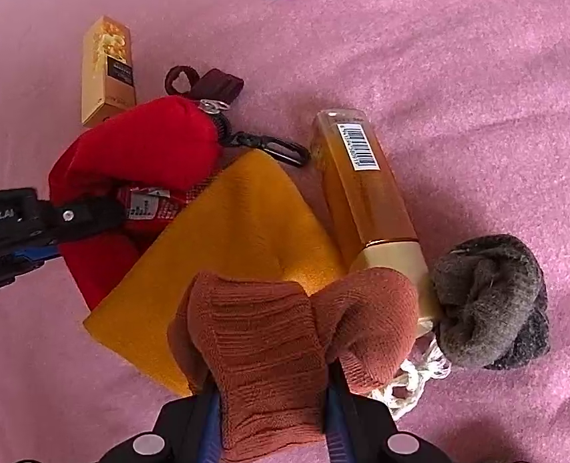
Of the pair pixel (153, 267) and pixel (190, 161), the one farther out is pixel (190, 161).
The photo places pixel (61, 383) at a depth of 293 millimeters.
distance from pixel (61, 383) to pixel (439, 143) is roughly 333 millimeters
